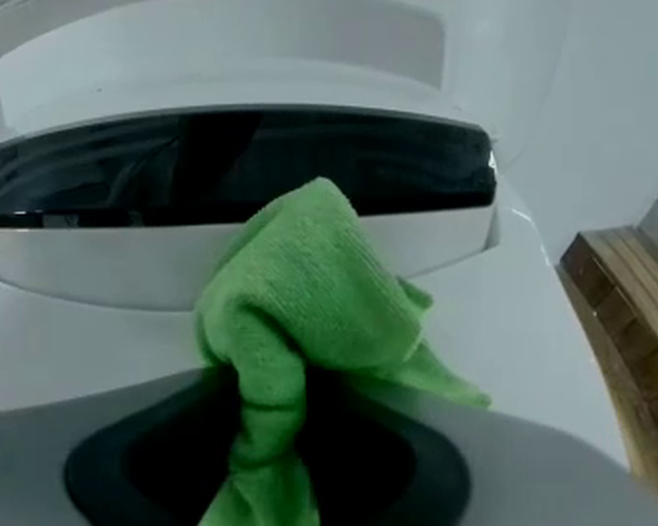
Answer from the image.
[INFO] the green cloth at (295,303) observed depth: 8.6 centimeters
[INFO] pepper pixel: no pepper in view
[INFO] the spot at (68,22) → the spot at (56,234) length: 13.4 centimeters
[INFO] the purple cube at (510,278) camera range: no purple cube visible
